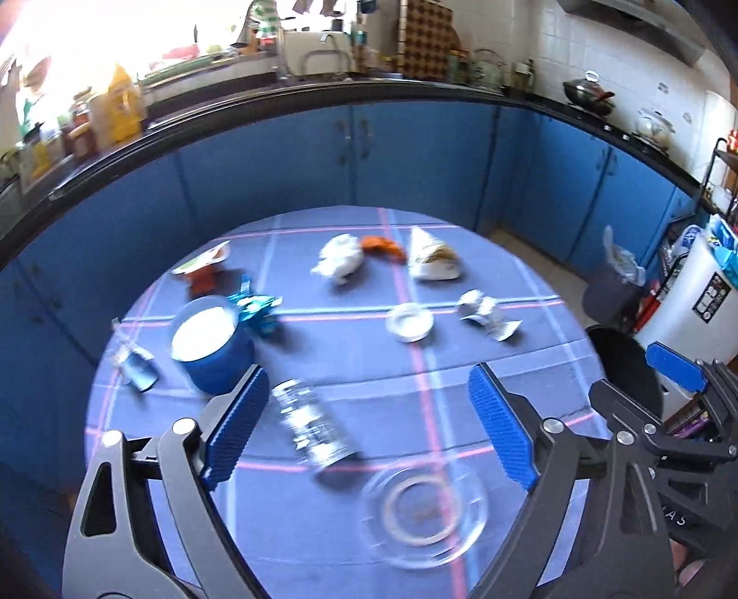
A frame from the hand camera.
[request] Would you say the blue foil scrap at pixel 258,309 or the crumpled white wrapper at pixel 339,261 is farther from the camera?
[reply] The crumpled white wrapper, it's more distant.
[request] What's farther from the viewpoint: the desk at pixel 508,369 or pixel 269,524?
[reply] It's the desk at pixel 508,369.
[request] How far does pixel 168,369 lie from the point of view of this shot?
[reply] About 23.3 cm.
